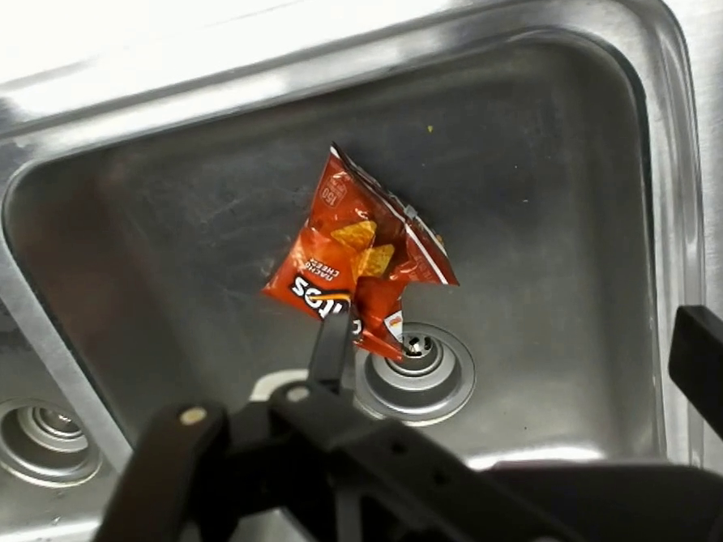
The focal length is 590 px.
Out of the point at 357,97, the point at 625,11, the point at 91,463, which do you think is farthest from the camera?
the point at 91,463

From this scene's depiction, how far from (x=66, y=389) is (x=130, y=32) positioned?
0.779ft

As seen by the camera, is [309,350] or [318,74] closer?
[318,74]

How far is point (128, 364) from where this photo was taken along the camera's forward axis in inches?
17.15

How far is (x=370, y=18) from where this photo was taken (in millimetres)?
270

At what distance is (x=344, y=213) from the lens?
411 millimetres

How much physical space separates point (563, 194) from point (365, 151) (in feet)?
0.494

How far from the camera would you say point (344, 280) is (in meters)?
0.435

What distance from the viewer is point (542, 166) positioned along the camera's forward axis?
0.424 m

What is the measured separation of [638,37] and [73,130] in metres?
0.284

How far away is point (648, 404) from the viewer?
1.284ft

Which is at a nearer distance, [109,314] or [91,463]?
[109,314]

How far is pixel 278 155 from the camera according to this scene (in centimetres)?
44.1

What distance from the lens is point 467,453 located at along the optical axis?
570 millimetres

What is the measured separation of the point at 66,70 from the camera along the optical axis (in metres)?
0.296

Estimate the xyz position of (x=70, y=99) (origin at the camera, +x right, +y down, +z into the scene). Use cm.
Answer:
(-14.3, -8.5, 30.1)

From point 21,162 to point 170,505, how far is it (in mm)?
298

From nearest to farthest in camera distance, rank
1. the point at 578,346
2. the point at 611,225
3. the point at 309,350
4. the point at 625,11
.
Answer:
1. the point at 625,11
2. the point at 611,225
3. the point at 578,346
4. the point at 309,350

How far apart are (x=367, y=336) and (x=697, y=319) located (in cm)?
32.6

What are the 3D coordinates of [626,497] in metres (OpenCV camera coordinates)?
(0.039, 0.033, 0.085)

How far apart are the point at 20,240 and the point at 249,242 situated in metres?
0.162

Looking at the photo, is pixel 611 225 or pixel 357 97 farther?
pixel 357 97

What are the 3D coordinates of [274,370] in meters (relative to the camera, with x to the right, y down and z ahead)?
(-0.078, 0.090, 0.541)
